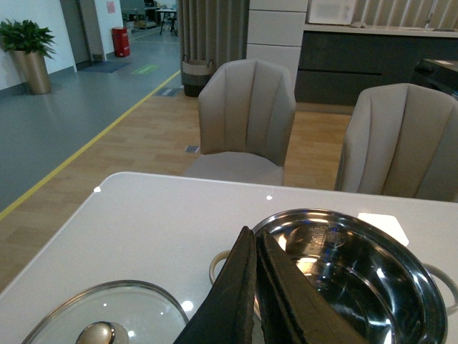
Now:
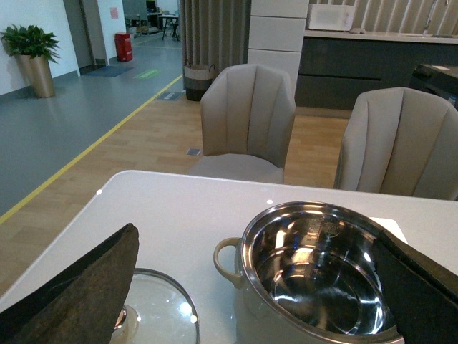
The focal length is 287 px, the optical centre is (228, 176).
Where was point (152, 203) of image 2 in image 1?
[146, 207]
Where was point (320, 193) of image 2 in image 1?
[323, 196]
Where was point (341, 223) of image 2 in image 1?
[349, 234]
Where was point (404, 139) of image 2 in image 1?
[408, 137]
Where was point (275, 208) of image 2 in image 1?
[275, 217]
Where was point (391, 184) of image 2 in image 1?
[393, 183]
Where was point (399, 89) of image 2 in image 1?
[403, 86]
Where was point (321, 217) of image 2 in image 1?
[326, 226]
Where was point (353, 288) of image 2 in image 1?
[360, 303]
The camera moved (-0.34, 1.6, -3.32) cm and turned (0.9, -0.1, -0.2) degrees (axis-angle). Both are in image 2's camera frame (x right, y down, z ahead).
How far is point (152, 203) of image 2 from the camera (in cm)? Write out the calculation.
In image 1: (146, 207)
Lens distortion: small
With the camera's turn undone = (146, 207) rotated by (-0.9, 0.1, 0.2) degrees = (146, 211)
Shift in y = 211 - 203 = 8 px, too small to triangulate
Depth by eye ~ 71.8 cm
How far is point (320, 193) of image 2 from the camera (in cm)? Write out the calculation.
In image 1: (323, 196)
Lens distortion: small
With the camera's turn undone = (323, 196) rotated by (-0.9, 0.1, 0.2) degrees = (324, 201)
Shift in y = 201 - 193 = 8 px, too small to triangulate
Depth by eye ~ 77.6 cm
